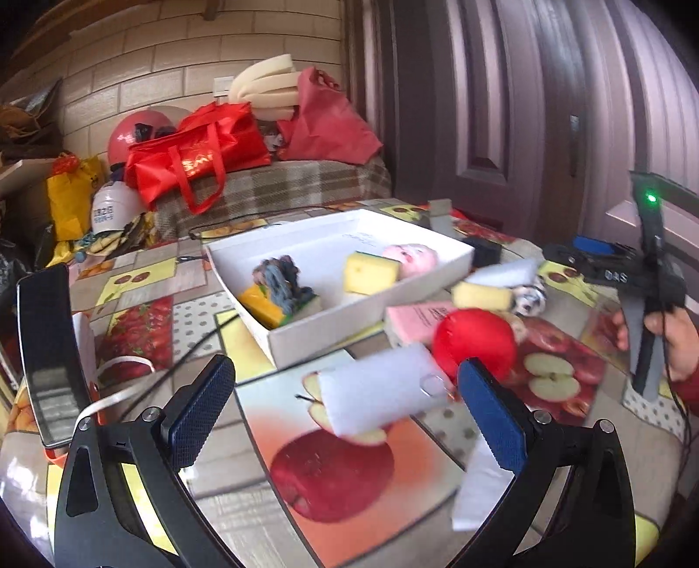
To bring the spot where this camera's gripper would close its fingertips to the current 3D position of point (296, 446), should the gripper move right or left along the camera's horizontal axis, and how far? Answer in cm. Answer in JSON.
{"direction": "left", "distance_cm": 3.2}

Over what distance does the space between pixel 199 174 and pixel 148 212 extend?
254mm

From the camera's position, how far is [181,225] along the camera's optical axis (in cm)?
62.5

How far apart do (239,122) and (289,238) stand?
43.4cm

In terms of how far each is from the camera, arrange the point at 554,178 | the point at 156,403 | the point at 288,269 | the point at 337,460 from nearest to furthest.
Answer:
the point at 337,460 < the point at 156,403 < the point at 288,269 < the point at 554,178

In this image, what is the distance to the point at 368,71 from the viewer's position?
0.749 metres

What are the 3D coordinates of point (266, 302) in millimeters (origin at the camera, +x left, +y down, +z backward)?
(75, 15, -247)

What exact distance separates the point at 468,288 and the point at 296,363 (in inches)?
7.11

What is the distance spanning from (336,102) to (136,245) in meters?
0.735

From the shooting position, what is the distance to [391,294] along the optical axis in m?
0.256

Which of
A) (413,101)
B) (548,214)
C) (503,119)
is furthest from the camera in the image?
(413,101)

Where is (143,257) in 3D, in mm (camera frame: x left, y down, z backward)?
(426, -60, -449)

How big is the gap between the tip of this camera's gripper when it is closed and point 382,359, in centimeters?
7.0

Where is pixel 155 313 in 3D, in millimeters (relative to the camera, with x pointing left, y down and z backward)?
(244, 36, -281)

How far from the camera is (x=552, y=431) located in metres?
0.053

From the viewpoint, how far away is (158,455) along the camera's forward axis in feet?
0.149

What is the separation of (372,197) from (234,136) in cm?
46.2

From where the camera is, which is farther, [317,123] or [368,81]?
[368,81]

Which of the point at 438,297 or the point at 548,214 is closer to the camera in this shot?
the point at 438,297

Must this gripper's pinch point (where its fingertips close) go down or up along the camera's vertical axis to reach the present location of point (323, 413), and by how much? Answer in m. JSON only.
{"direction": "down", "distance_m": 0.057}

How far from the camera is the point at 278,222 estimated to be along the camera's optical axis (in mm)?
552

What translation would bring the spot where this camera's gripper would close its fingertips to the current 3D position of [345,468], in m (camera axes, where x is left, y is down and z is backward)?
(0.000, 0.078, -0.009)

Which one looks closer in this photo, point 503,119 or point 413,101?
point 503,119

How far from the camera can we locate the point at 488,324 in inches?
6.44

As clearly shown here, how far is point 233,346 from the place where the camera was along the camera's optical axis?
23.7 cm

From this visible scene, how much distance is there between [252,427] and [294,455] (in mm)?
38

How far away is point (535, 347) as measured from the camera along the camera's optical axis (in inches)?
8.74
